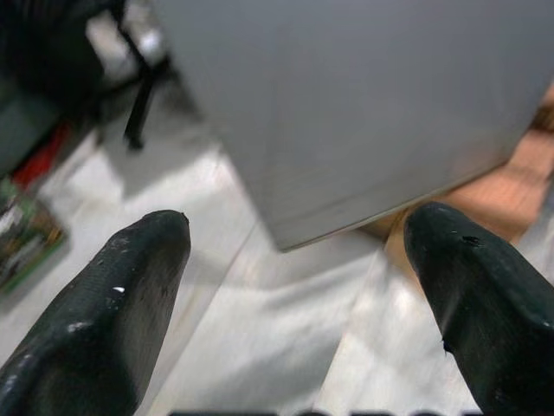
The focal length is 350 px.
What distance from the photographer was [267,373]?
2.364 ft

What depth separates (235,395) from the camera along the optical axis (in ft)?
2.350

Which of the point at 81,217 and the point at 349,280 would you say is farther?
the point at 81,217

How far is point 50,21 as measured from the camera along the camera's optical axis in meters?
0.809

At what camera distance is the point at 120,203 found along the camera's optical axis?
1.045m

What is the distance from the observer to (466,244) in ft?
0.240

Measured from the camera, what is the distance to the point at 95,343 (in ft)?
0.187

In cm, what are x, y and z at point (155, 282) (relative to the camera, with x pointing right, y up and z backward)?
(-2.6, -1.6, -7.5)

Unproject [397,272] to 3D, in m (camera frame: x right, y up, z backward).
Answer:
(0.254, -0.141, -0.761)

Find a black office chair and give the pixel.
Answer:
(52, 94)

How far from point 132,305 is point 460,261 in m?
0.065

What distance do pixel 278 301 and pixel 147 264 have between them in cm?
75.1

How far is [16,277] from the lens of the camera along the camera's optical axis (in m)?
0.937

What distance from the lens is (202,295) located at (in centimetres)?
84.7

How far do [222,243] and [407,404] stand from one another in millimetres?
533

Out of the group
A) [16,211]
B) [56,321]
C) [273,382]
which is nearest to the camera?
[56,321]

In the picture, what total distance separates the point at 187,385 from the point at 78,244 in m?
0.540
